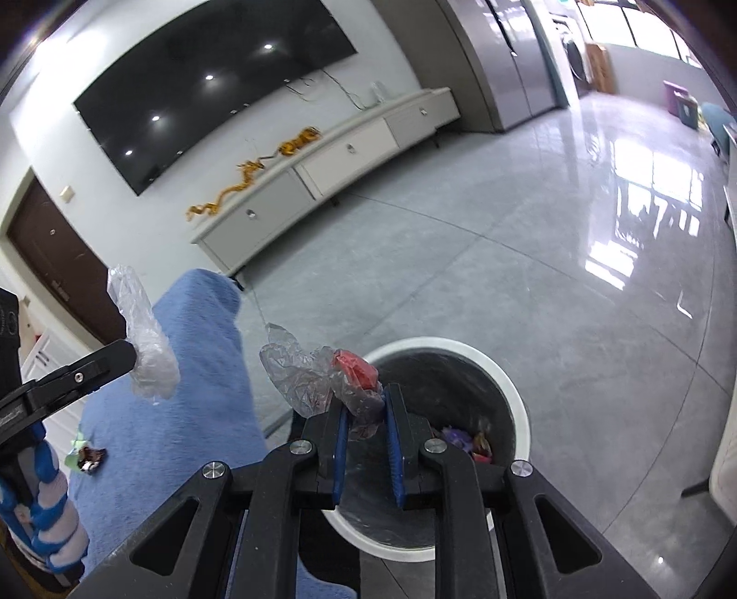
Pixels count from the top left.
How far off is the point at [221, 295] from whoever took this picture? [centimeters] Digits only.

53.0

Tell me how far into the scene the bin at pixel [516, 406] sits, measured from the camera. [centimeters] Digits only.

23.1

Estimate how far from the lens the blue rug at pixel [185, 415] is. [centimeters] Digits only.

22.3

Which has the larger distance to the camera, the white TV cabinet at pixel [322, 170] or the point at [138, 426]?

white TV cabinet at pixel [322, 170]

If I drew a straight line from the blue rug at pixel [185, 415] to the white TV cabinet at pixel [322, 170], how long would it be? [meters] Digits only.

1.431

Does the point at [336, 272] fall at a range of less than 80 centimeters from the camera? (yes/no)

no

